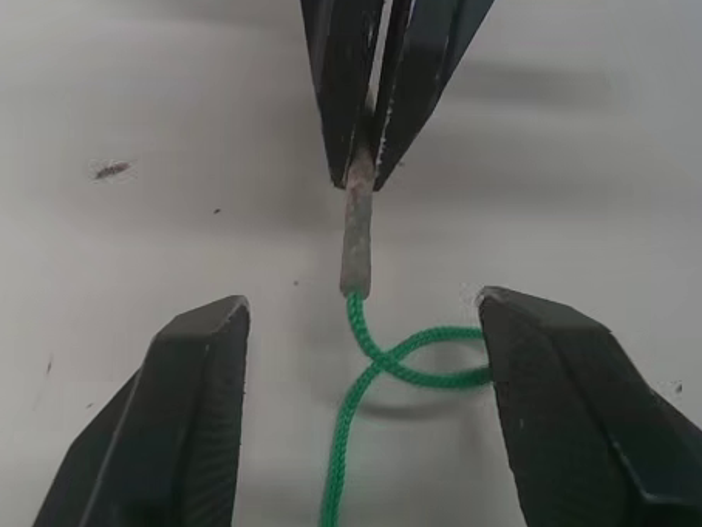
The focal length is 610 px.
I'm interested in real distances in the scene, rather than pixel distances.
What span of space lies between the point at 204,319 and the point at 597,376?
0.05 m

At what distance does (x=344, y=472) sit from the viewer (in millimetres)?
103

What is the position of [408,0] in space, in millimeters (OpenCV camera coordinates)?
(9, -41, 95)

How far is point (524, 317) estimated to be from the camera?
82 mm

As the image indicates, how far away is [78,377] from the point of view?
10.7cm

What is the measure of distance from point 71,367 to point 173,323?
0.04m

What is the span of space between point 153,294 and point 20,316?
2.5 cm

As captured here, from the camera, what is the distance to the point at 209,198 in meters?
0.13

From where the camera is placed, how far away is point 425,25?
0.318 feet

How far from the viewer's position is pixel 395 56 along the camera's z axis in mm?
99

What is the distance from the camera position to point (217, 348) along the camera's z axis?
7.3cm

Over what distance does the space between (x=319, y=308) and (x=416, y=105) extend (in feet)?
0.14

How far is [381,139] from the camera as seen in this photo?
107mm

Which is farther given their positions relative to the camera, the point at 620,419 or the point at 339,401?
the point at 339,401

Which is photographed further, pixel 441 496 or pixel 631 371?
pixel 441 496

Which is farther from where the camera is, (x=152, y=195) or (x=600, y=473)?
(x=152, y=195)

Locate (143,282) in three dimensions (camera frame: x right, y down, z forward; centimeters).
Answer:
(-4.1, 0.4, 11.7)

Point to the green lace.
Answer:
(340,442)
